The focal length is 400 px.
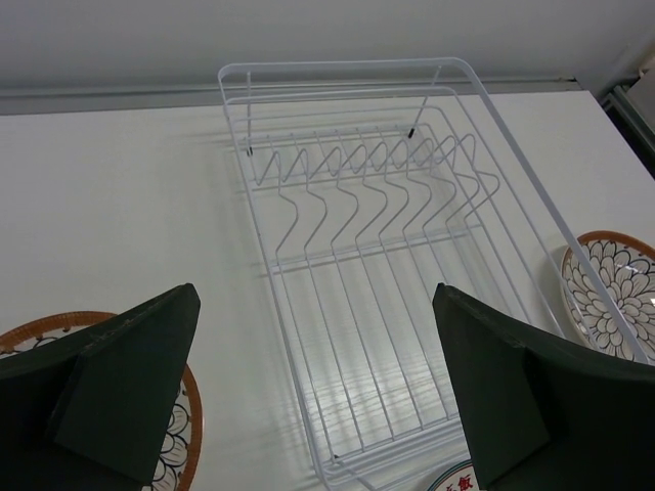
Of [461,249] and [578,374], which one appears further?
[461,249]

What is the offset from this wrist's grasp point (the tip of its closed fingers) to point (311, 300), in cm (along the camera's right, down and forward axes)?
(-1.5, 4.0, 27.9)

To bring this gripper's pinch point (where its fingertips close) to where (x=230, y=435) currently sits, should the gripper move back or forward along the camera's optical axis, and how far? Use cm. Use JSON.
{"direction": "forward", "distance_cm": 20.3}

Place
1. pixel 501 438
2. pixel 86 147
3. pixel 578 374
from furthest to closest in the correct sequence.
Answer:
pixel 86 147 > pixel 501 438 > pixel 578 374

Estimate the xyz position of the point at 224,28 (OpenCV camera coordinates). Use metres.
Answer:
(-0.137, -0.278, 0.509)

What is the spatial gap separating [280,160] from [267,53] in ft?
0.567

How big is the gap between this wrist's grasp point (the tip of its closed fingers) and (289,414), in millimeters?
263

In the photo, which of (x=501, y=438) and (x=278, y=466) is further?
(x=278, y=466)

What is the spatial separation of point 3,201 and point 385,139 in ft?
1.482

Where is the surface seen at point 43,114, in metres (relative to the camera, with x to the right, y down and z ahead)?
(-0.339, -0.154, 0.467)

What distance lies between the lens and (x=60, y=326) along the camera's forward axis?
34.4 cm

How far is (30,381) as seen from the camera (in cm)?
6.7

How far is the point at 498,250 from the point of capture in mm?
514

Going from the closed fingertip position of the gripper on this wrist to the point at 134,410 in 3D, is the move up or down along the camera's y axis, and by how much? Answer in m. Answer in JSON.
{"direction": "down", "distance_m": 0.024}

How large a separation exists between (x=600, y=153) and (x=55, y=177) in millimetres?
782

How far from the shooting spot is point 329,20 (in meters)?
0.544

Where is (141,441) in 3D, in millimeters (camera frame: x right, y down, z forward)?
(-50, 52, 105)

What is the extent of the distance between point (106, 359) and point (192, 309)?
0.182 feet

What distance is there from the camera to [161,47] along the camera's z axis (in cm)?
50.6

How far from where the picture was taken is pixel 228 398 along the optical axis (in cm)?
36.6

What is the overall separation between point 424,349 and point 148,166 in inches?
14.68

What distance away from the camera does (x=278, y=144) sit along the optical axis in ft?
1.697

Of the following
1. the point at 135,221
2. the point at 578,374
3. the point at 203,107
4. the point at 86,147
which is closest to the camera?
the point at 578,374

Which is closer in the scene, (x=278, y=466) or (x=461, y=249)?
(x=278, y=466)

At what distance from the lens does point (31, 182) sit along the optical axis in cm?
42.3

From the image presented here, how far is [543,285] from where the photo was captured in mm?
504

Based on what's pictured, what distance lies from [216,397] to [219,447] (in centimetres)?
4.2
